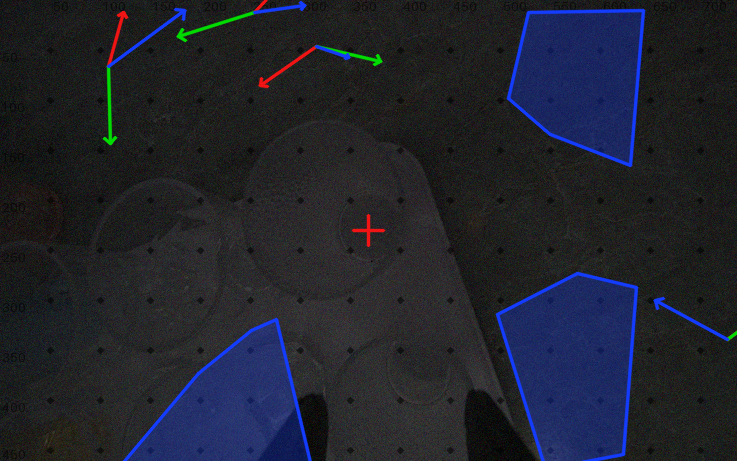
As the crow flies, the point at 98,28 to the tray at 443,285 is 38.6 cm.
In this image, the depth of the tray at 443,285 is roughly 22.9 cm.
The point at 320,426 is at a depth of 9.1 cm.
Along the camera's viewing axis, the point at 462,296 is 22.5 cm out.
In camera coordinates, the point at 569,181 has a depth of 21.6 cm.
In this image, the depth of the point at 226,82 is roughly 28.9 cm.
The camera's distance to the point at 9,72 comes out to 35.1 cm.
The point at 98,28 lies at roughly 32.7 cm from the camera.
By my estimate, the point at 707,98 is 19.8 cm from the camera.
